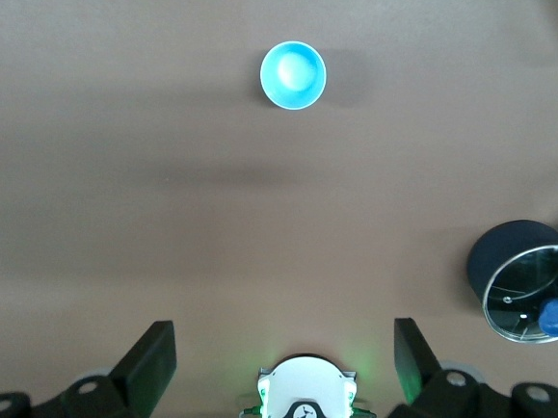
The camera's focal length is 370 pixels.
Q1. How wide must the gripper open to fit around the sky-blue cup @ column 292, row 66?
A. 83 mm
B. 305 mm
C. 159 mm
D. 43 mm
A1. A

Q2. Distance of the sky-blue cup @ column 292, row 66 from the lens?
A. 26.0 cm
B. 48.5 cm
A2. B

